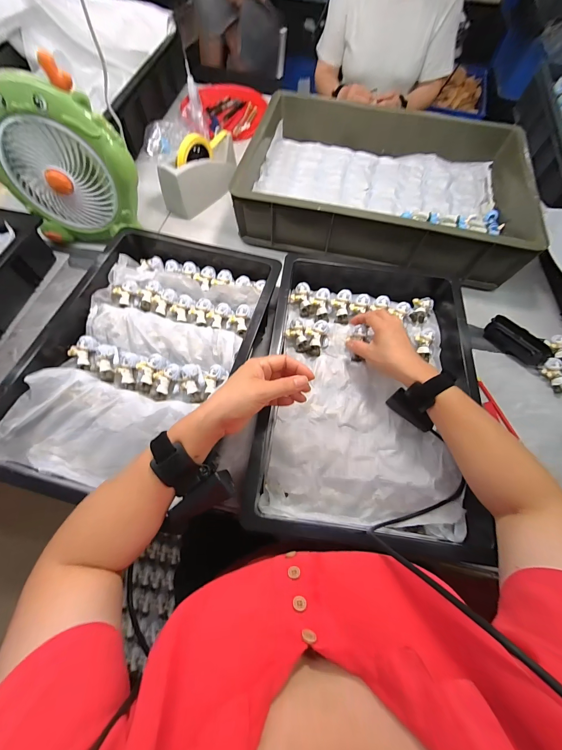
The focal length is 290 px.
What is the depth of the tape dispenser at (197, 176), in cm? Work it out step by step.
Endpoints: (163, 197), (236, 161)
True span ≈ 18.6 cm
Span in the image = √((236 − 163)² + (197 − 161)²) = 81 px
Depth = focal length × true span ÷ span in the image = 290 × 18.6 ÷ 81 = 66.6 cm
